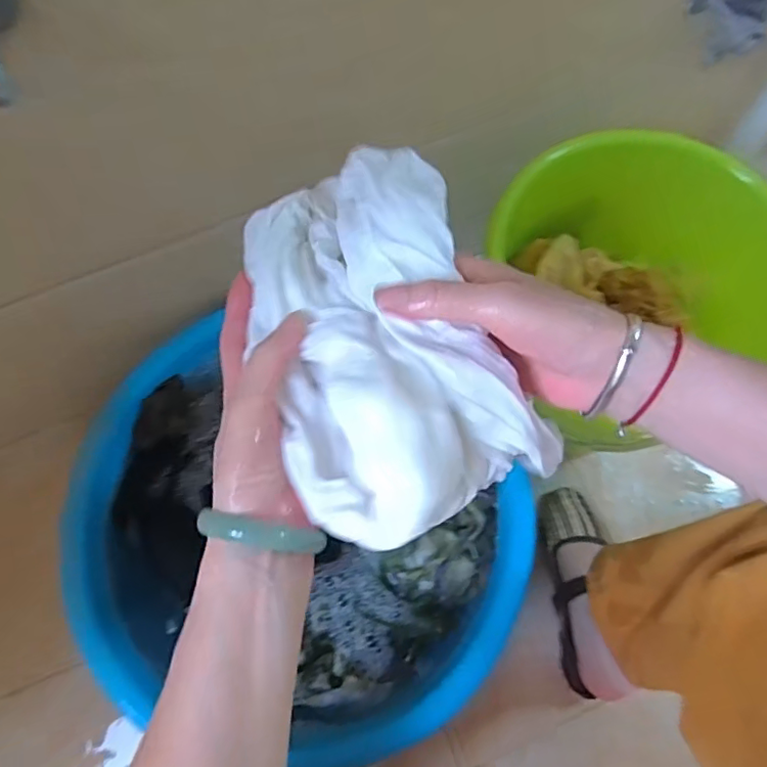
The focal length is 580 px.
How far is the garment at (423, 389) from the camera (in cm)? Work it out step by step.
Opposite edges: (300, 189), (449, 518)
Physical size ≈ 19.8 cm
Apparent size = √((449 - 300)² + (518 - 189)²) = 361 px
Depth = focal length · physical size / apparent size = 580 · 19.8 / 361 = 31.8 cm
